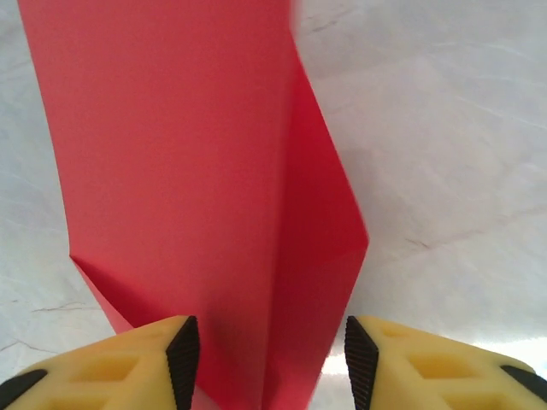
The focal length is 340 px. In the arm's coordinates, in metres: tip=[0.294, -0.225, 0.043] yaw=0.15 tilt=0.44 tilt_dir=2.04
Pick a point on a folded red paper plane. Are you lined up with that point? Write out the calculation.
Folded red paper plane: at (189, 171)
Spot straight below the gripper: (279, 308)
Gap right in the picture ≈ -0.029 m
Gap up in the picture ≈ 0.047 m
Picture right, in the arm's axes = (cos(yaw), sin(yaw)) = (cos(0.15), sin(0.15)) = (0.989, 0.149)
Picture up, in the arm's axes = (-sin(yaw), cos(yaw)) = (-0.149, 0.989)
Move = gap right * picture right + gap up * picture up = -0.029 * (0.989, 0.149) + 0.047 * (-0.149, 0.989) = (-0.036, 0.042) m
Target = tip + move = (0.294, -0.225) + (-0.036, 0.042) = (0.258, -0.183) m
Distance to move = sqrt((-0.036)^2 + 0.042^2) = 0.055 m
Lined up (within 0.02 m)? 0.055 >= 0.02, so no
